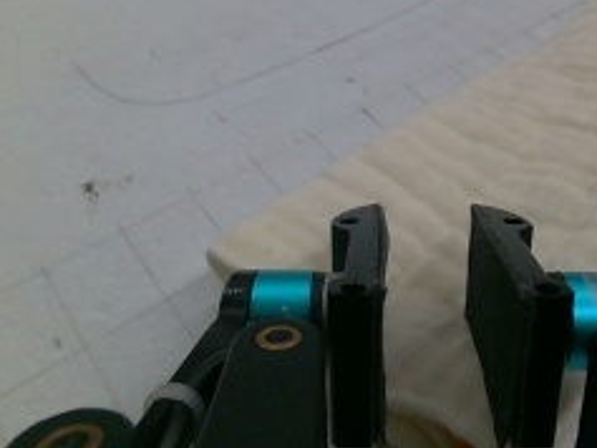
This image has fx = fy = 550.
Operator: Which of these two is further from the camera: pixel (353, 353), pixel (379, 64)?
Robot: pixel (379, 64)
Operator: Which of these two is further from the camera: pixel (507, 6), pixel (3, 434)?
Robot: pixel (507, 6)
Operator: Which of these two is further from the camera: pixel (487, 403), pixel (562, 230)?
Robot: pixel (562, 230)
Operator: How far off is pixel (253, 338) from whoever took this picture (inches)?
Robot: 2.8 in
Operator: Can you estimate how far pixel (507, 6) is from pixel (487, 403) (inches)?
Robot: 7.0 in
Operator: How far from pixel (253, 338) is pixel (562, 230) (inches)?
Robot: 2.9 in
